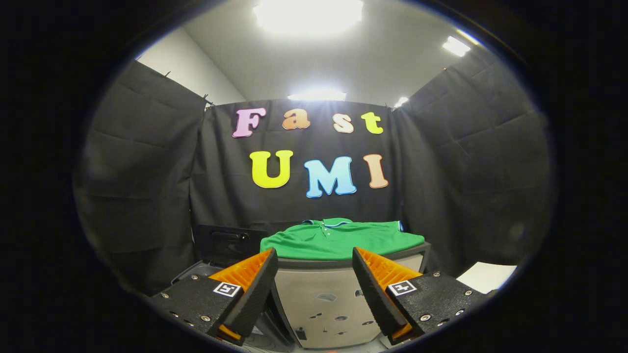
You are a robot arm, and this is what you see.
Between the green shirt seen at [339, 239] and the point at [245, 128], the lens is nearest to the green shirt seen at [339, 239].
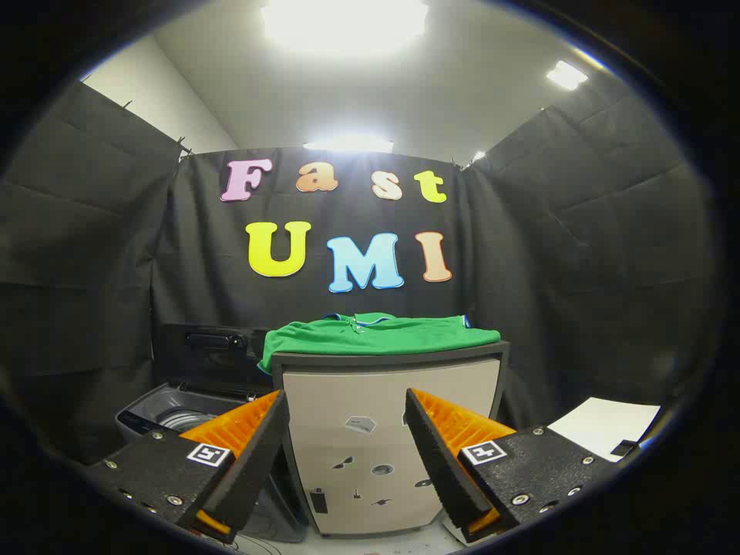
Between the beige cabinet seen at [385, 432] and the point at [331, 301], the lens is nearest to the beige cabinet seen at [385, 432].
